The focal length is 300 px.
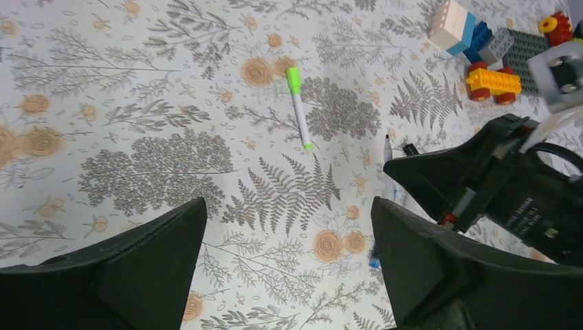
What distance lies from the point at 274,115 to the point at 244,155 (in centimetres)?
6.6

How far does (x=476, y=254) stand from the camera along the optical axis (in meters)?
0.076

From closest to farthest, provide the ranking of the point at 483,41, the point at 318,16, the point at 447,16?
1. the point at 318,16
2. the point at 447,16
3. the point at 483,41

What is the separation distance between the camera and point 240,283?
333 mm

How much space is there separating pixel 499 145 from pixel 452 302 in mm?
189

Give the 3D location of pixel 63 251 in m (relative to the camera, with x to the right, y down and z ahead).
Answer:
(-0.221, 0.080, 0.281)

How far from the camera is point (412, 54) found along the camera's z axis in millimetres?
475

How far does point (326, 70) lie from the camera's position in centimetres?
41.3

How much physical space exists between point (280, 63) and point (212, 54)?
0.284 feet

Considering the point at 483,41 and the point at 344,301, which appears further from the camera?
the point at 483,41

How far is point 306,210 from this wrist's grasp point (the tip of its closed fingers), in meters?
0.228

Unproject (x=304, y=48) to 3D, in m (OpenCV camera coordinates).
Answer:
(0.016, -0.165, 0.406)

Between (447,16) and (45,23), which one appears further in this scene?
(447,16)

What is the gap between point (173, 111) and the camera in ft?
1.097

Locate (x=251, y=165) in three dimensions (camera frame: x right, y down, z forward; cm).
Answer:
(-4.9, -0.3, 35.7)

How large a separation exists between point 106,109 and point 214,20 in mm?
167

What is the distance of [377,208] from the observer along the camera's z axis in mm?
137

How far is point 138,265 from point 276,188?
28.1cm

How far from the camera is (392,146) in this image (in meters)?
0.434

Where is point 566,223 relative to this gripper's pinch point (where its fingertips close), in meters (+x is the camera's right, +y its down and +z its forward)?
(0.188, 0.019, 0.050)

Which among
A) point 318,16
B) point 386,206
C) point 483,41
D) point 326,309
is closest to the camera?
point 386,206

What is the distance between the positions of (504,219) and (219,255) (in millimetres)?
272

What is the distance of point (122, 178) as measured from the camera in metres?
0.307

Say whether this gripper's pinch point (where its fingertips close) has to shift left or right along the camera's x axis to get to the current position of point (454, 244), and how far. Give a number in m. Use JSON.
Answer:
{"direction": "right", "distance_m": 0.049}

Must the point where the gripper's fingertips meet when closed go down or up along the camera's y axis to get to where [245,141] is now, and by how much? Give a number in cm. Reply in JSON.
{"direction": "up", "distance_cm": 5.1}

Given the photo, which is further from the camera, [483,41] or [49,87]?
[483,41]

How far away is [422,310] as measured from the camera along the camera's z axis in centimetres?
9.0
